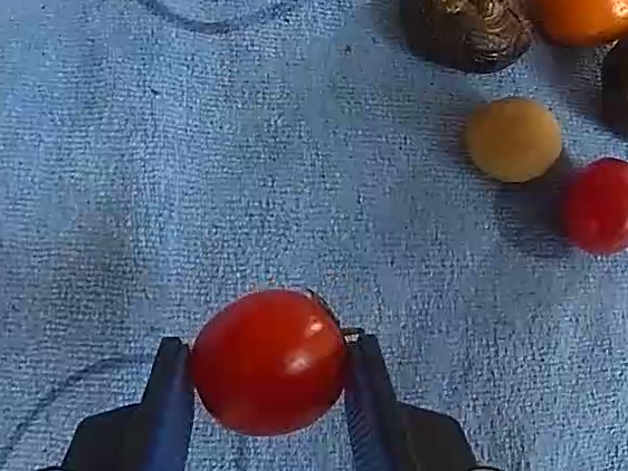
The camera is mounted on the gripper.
Operator: Along the viewing direction, how far away is the red tomato? I need it in cm. Tell me briefly.
Robot: About 11.3 cm from the camera.
Operator: How wide is the red tomato, so I know how far to open the claw? I need it in cm. Tell me briefly.
Robot: roughly 2.8 cm
